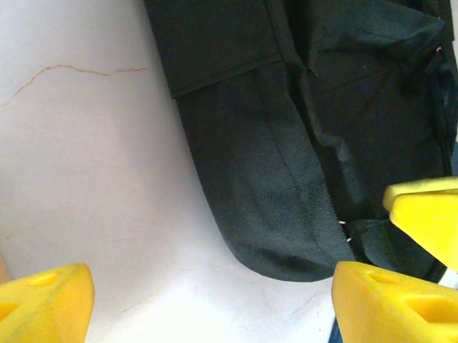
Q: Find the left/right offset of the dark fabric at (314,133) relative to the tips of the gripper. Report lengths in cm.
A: 5.4 cm to the right
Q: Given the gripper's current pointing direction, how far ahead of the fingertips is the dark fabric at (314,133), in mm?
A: 96 mm
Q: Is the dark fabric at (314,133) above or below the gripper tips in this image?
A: above
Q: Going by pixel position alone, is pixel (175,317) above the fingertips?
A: no
